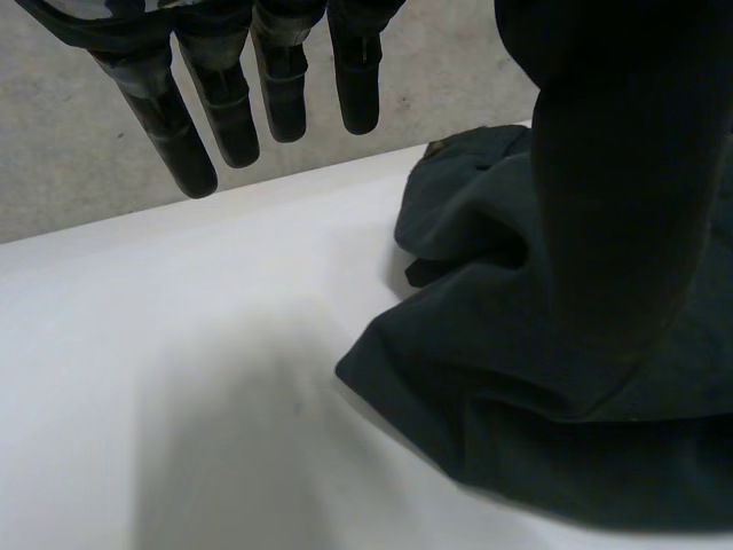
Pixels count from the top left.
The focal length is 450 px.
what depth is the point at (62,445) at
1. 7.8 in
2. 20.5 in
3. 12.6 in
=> 1
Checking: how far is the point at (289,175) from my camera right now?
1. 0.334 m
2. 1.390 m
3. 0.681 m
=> 3
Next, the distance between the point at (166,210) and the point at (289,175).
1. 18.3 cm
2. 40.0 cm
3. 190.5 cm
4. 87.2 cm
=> 1
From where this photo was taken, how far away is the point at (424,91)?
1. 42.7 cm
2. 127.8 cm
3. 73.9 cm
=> 3
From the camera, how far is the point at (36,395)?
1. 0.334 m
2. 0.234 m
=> 2
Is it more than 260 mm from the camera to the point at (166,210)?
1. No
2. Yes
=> 2
